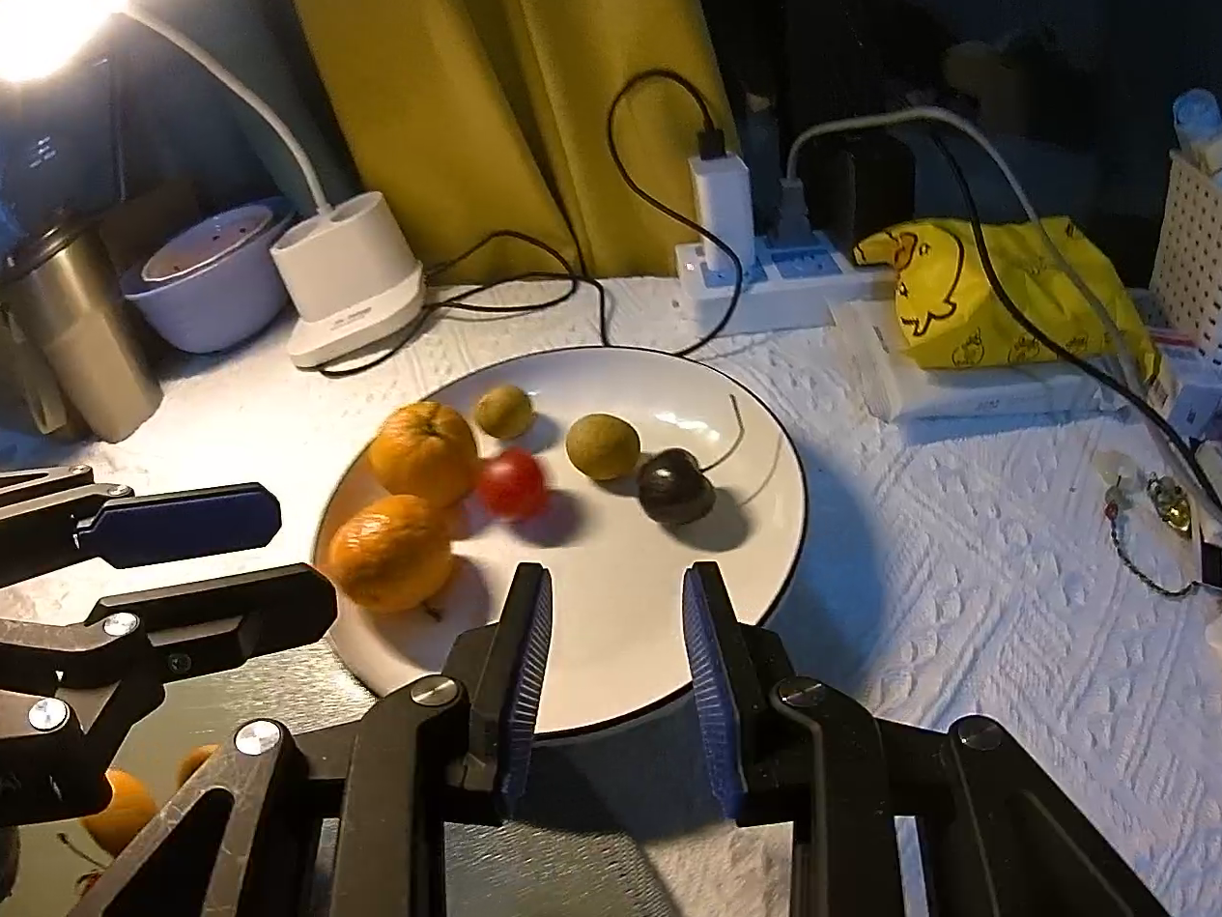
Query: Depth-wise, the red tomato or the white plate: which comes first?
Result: white plate
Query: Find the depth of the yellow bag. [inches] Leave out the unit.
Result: 8.5
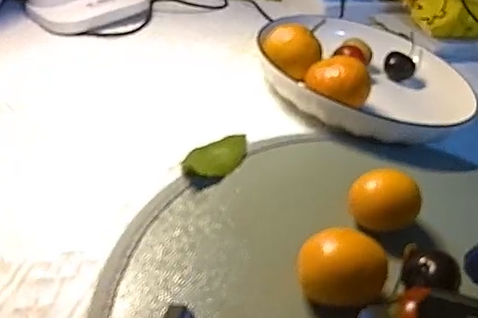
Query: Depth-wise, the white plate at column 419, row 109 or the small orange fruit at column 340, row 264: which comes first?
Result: small orange fruit
